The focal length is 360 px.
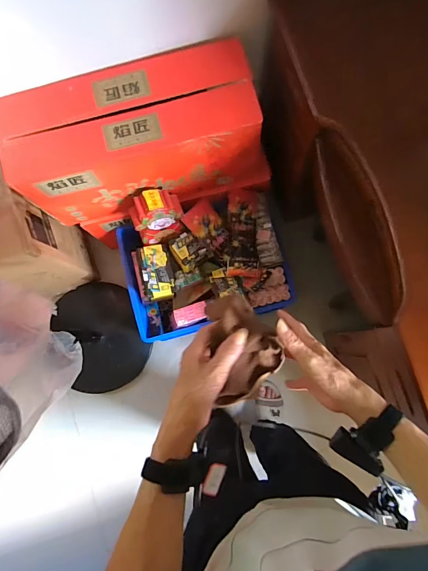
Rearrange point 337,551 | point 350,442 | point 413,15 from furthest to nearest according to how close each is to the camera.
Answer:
point 413,15 → point 350,442 → point 337,551

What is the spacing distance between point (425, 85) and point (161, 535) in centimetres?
99.2

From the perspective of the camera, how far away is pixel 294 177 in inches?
47.41

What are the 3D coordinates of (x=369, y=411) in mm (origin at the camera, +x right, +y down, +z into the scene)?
(195, 158, 430)

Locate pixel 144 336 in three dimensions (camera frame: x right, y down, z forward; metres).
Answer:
(-0.225, 0.169, 1.165)

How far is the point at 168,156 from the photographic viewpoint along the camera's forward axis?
93.1cm

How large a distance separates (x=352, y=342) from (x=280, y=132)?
712 mm

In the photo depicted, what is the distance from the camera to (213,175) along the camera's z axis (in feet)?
3.496

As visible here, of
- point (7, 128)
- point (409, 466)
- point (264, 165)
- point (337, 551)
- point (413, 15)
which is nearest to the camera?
point (337, 551)

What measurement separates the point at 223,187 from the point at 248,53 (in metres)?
0.347

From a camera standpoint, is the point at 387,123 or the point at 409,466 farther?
the point at 387,123

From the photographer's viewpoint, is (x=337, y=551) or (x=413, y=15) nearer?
(x=337, y=551)

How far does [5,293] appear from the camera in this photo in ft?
2.265

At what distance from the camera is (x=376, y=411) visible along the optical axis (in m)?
0.425

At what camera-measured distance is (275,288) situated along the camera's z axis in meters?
1.141

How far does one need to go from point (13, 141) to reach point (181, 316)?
1.996ft

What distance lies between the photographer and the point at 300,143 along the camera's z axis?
1122mm

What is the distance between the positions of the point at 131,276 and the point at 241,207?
424 millimetres

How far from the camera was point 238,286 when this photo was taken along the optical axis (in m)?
1.105

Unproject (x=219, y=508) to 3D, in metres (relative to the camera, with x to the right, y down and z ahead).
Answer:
(0.014, 0.511, 0.794)

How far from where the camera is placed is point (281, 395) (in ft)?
4.180

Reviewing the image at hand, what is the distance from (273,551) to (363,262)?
639mm
